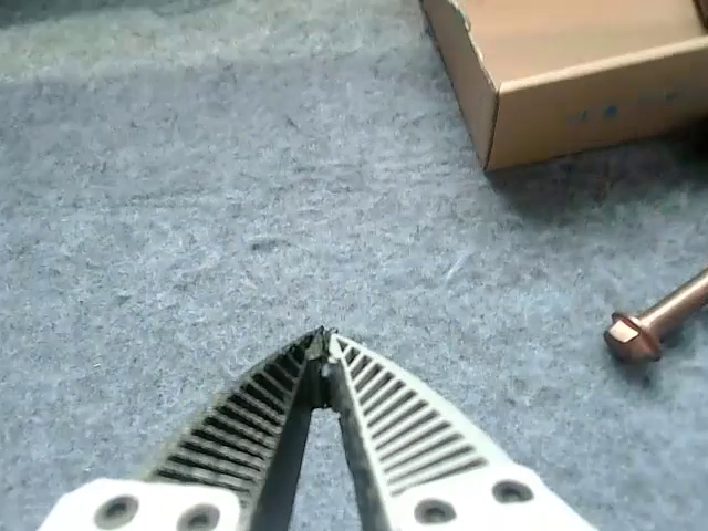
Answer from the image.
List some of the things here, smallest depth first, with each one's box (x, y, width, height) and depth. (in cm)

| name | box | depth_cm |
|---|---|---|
| copper hex bolt | [604, 269, 104, 94] | 16.5 |
| brown cardboard box | [421, 0, 287, 169] | 17.0 |

